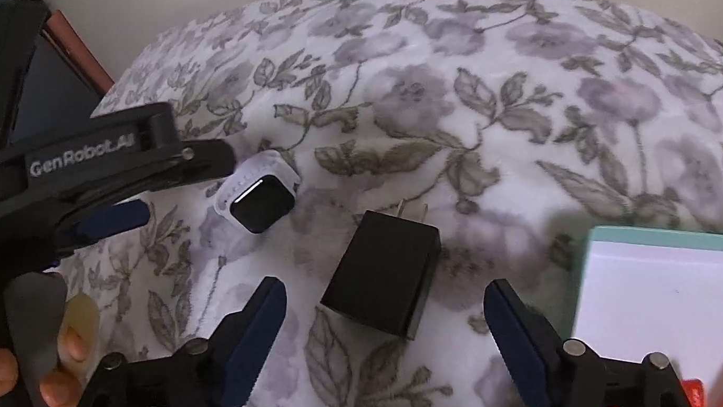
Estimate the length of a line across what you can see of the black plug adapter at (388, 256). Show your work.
Real size ≈ 5.1 cm
Opposite edges: (365, 326), (401, 218)
Apparent size = √((401 - 365)² + (326 - 218)²) = 114 px
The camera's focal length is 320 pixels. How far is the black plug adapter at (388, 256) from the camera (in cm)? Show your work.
Depth = focal length × real size / apparent size = 320 × 5.1 / 114 = 14.3 cm
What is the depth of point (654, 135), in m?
0.154
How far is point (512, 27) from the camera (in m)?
0.234
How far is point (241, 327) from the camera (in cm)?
8.2
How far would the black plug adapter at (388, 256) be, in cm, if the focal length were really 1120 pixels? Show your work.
Depth = focal length × real size / apparent size = 1120 × 5.1 / 114 = 50.1 cm
